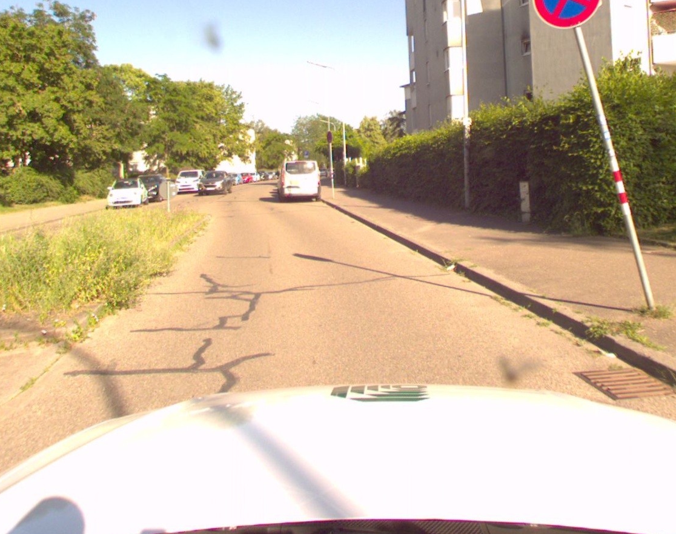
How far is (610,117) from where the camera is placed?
370 inches

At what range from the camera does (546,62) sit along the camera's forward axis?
2614 cm

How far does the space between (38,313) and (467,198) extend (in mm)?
11904

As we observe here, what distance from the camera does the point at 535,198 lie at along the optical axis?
40.5 ft

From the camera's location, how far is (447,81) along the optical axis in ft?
105

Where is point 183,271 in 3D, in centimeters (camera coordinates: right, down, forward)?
(-235, 3, 935)

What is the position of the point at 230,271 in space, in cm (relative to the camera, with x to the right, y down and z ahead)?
(-160, 3, 917)

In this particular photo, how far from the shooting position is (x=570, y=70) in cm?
2508

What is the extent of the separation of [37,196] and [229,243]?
22.0m

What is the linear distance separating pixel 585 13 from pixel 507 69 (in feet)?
95.5

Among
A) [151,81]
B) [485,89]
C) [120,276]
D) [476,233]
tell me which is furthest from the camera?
[151,81]

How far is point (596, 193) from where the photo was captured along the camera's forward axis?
9609 mm

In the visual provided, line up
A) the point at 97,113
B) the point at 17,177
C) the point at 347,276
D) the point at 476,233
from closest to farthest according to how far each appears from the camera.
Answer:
the point at 347,276, the point at 476,233, the point at 17,177, the point at 97,113

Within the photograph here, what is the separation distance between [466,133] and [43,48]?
25.1 m

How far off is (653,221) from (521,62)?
23518mm

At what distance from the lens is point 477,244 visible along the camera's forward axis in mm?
9902

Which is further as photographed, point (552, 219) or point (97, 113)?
point (97, 113)

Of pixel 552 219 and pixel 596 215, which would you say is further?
pixel 552 219

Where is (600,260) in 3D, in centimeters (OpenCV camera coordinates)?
(346, -9, 762)

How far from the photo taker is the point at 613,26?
23.0 metres

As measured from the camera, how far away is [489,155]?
1428 centimetres

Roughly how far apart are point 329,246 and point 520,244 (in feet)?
12.4

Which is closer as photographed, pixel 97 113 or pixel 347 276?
pixel 347 276
